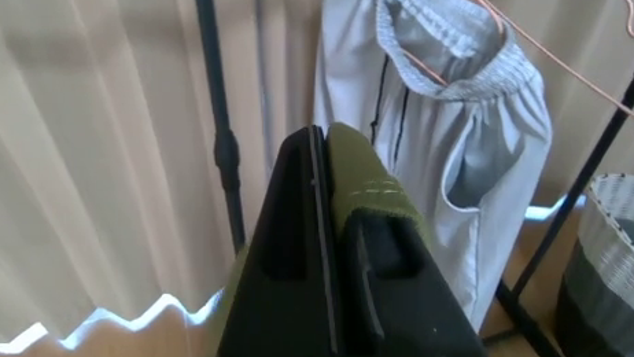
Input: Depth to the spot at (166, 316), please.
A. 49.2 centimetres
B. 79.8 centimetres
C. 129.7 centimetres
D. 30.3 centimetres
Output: C
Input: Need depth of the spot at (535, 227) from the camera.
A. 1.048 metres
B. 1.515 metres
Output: B
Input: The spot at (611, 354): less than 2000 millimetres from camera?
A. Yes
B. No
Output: A
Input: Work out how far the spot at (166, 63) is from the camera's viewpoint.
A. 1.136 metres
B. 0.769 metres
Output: B
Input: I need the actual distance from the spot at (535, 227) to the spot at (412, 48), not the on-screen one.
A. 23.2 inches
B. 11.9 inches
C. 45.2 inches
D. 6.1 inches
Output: C
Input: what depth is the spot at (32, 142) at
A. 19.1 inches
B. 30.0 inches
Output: B
